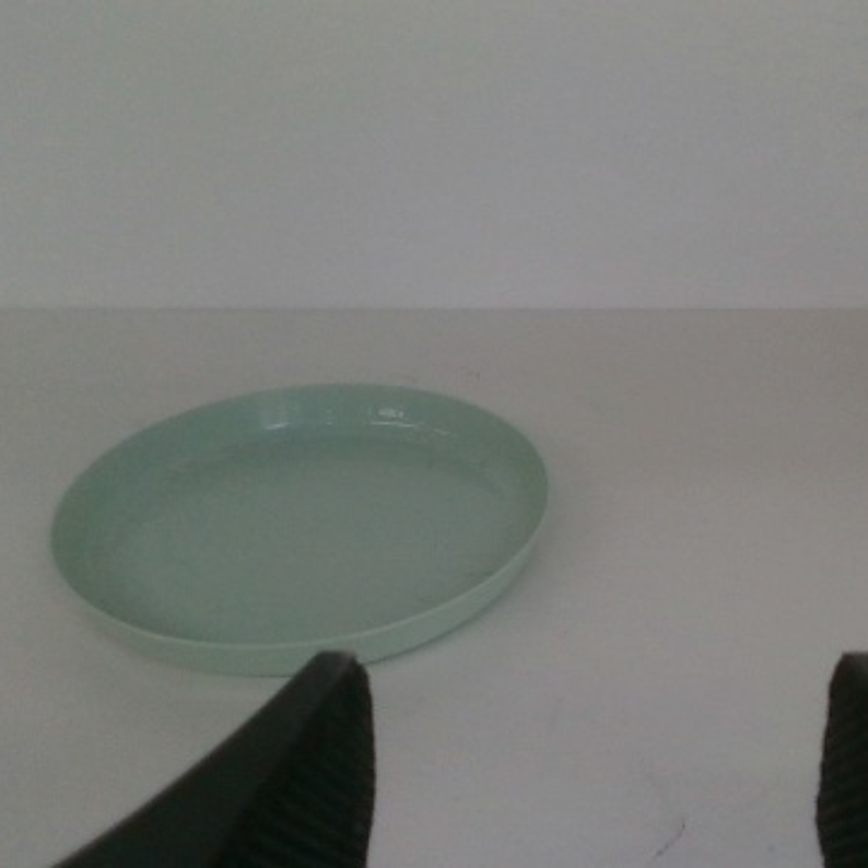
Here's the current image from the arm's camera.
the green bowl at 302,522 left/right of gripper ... left
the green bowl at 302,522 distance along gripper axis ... 0.305 meters
